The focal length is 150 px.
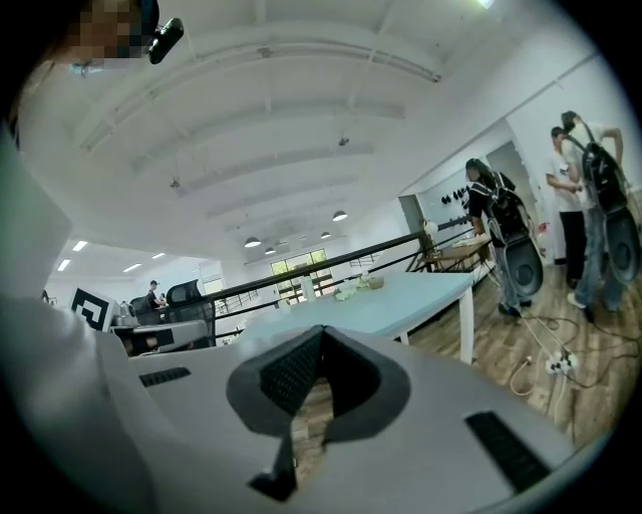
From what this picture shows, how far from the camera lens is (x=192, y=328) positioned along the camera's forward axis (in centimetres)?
16.4

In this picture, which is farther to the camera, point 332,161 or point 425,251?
point 332,161

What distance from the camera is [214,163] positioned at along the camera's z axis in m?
2.624

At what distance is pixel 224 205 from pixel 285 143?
2.697 metres

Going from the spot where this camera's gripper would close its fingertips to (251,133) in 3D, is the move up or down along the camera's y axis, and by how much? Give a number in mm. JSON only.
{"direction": "up", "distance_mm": 2324}

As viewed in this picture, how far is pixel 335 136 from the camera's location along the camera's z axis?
9.858 feet

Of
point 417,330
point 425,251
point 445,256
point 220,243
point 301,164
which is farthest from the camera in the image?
point 220,243

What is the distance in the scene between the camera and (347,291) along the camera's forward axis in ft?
2.964

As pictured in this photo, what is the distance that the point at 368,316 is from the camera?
1.865 feet

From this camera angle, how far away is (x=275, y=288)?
775.6cm

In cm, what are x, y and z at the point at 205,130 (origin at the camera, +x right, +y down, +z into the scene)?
(-193.3, -201.5, 171.3)

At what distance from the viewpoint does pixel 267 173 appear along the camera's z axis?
357.1cm

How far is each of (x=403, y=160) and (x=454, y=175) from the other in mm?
1953

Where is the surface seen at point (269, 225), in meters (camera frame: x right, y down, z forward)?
(-2.262, -1.136, 6.246)

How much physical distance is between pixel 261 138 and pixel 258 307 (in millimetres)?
3129

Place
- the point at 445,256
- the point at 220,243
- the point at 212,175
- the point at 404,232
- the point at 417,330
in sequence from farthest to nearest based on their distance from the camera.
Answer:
the point at 220,243
the point at 404,232
the point at 212,175
the point at 417,330
the point at 445,256

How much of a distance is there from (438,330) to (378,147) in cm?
444.8

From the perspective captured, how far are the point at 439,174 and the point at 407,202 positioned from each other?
1332mm

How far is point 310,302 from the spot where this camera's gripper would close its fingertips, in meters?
1.006

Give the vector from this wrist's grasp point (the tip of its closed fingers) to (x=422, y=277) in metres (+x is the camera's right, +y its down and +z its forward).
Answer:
(0.617, 0.103, 0.708)

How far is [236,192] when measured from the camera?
12.500 ft

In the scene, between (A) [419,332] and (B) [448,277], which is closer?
(B) [448,277]

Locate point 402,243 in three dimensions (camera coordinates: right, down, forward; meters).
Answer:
(0.878, -0.092, 1.538)

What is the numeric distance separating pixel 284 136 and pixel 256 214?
3.174m

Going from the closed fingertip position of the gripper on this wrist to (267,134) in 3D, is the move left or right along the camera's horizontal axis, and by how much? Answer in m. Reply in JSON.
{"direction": "left", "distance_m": 1.079}

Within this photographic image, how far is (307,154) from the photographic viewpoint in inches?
135.09

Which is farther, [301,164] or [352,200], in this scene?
[352,200]
